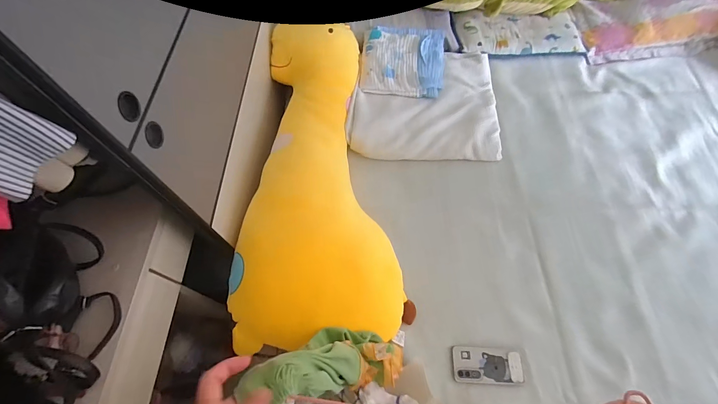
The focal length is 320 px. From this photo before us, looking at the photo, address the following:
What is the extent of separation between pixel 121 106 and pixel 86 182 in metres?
0.294

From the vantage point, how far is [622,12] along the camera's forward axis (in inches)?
48.10

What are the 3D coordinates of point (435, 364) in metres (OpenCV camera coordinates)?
(0.181, 0.384, 0.760)

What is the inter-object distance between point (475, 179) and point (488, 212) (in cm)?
11.2

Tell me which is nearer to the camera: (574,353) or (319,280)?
(319,280)

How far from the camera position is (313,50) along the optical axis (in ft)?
3.363

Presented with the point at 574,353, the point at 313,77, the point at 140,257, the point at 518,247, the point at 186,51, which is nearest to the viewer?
the point at 140,257

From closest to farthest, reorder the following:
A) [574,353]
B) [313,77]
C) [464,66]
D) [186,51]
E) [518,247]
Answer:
[186,51], [574,353], [518,247], [313,77], [464,66]

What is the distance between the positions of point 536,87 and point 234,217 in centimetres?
111.1

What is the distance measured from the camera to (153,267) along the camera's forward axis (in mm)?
610

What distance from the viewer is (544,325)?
78.9 cm

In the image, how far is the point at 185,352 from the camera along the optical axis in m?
0.937

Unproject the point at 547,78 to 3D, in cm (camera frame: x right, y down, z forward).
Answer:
(69.4, -45.3, 118.0)

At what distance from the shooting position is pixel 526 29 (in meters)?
1.222

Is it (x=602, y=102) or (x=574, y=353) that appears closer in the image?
(x=574, y=353)

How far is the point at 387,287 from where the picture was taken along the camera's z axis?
0.724 meters

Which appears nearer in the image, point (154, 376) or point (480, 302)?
point (154, 376)

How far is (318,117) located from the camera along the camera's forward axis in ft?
2.869

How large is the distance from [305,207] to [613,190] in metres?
0.918

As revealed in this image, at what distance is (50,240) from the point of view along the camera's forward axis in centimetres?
54.9

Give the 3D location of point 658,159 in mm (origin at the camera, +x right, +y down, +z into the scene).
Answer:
(948, -134, 1016)

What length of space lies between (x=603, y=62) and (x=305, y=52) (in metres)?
1.100

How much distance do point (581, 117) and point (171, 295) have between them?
1.302 meters
